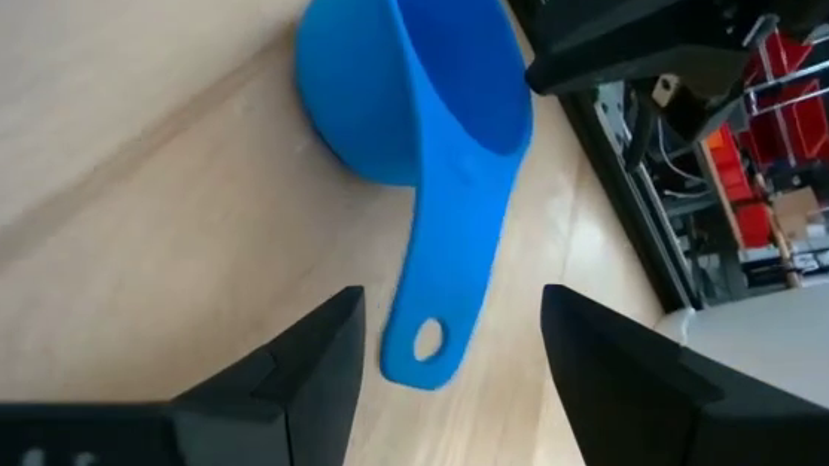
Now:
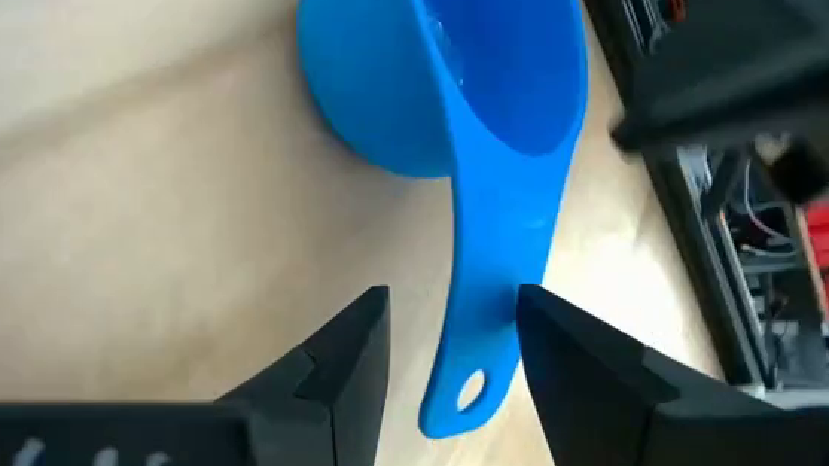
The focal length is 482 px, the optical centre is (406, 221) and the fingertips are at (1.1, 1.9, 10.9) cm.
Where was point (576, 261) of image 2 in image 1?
[526, 227]
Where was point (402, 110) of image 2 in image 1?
[385, 115]
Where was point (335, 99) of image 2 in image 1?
[328, 112]
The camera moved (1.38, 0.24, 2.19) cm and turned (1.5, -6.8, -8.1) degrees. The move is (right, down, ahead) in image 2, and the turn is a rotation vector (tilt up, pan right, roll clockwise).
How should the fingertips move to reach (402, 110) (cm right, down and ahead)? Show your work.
In image 1: (385, 115)
Lens distortion: small
Without the rotation = (385, 115) rotated by (-1.5, 6.8, 8.1) degrees = (456, 130)
Disparity in x = 456 - 402 = 54 px
Pixels from centre = 456 - 406 = 50 px
Depth = (focal length * move right - pixels from centre * move ahead) / disparity = (482 * 1.38 - 50 * 2.19) / 54 = (665.16 - 109.5) / 54 = 555.66 / 54 = 10.3 cm
Right of the camera = (x - centre x) * depth / focal length = (402 - 406) * 10.3 / 482 = -0.1 cm
Down from the camera = (y - centre y) * depth / focal length = (110 - 221) * 10.3 / 482 = -2.4 cm
Offset = (right, down, depth) - fingertips = (-0.1, -2.4, 10.3) - (1.1, 1.9, 10.9) = (-1.2, -4.3, -0.6) cm
Would closing now pinch that exact spot? no
